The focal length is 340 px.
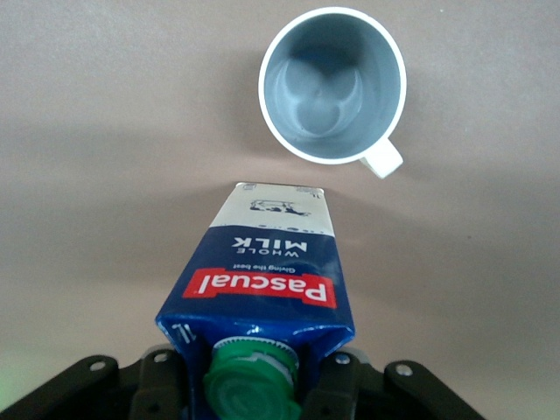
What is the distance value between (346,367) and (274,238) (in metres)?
0.084

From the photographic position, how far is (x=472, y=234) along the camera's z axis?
31.2 centimetres

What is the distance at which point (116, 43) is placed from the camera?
26.8 cm

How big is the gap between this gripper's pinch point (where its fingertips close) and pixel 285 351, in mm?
50

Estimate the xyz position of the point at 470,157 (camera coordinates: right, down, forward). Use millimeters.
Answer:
(161, -48, 290)

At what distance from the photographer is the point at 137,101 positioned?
0.282m

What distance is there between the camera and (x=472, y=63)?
26.6cm

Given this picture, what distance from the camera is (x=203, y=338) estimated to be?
120 mm

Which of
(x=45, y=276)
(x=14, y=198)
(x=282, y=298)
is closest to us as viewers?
(x=282, y=298)

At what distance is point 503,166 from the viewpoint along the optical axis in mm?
292

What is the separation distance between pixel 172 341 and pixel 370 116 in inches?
7.60

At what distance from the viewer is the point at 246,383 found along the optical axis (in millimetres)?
111

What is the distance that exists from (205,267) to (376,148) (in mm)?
118

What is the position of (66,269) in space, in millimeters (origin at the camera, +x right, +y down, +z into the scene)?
(-215, 55, 336)

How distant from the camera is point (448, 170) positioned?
29.4 cm

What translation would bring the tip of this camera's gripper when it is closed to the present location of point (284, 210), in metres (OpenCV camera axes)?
(0.012, -0.064, 0.066)

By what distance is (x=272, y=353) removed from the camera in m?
0.115

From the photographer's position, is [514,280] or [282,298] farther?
[514,280]

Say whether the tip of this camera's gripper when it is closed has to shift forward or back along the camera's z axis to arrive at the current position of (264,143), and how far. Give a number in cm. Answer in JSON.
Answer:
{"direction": "forward", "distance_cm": 12.6}

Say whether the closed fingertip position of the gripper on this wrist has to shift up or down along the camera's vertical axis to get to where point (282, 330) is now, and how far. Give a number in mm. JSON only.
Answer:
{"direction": "up", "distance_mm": 22}

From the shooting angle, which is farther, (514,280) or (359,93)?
(514,280)

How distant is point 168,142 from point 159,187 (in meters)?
0.042

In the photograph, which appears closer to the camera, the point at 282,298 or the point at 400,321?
the point at 282,298

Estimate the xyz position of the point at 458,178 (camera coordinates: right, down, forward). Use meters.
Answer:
(0.154, -0.031, 0.296)

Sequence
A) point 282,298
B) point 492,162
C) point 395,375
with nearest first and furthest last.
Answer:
point 395,375, point 282,298, point 492,162

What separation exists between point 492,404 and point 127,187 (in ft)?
1.480

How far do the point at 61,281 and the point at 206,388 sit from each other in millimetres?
300
